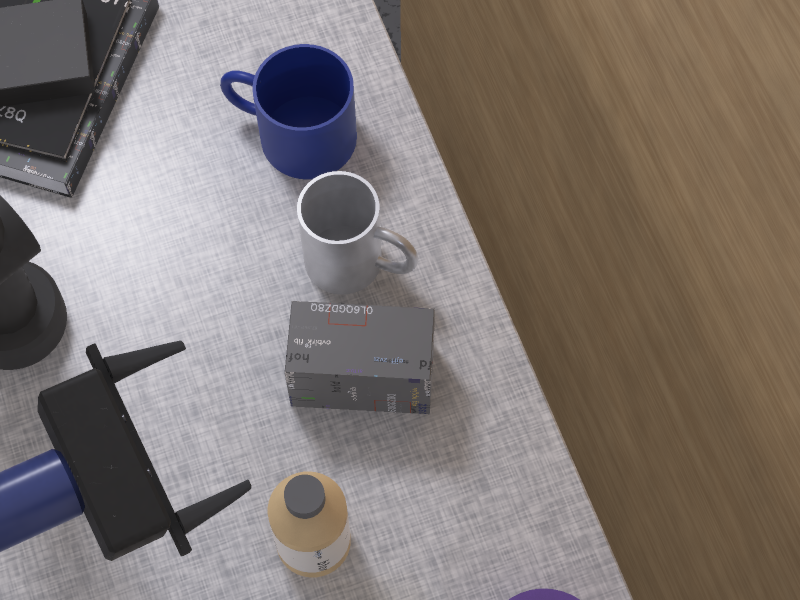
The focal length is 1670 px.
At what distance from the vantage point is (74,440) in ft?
3.06

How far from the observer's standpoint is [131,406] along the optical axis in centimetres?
138.6

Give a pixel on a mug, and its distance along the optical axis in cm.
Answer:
(301, 101), 150.2 cm

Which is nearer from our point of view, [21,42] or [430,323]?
[430,323]

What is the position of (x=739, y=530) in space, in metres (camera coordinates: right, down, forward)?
(0.296, 0.201, 1.458)

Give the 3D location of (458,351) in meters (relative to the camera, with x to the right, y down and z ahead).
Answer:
(0.049, 0.043, 1.404)

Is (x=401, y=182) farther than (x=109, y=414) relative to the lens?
Yes

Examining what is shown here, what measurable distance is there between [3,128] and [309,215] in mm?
286

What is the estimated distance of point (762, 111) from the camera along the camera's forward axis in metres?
1.10

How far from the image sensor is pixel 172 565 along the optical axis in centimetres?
132.9

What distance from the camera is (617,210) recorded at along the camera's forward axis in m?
1.50

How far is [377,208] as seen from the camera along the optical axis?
4.436ft

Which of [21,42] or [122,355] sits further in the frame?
[21,42]

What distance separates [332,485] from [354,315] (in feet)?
0.49

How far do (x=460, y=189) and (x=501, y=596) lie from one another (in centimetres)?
92.4

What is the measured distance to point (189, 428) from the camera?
4.519 ft

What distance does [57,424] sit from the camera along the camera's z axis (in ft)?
3.06

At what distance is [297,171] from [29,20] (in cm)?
27.0
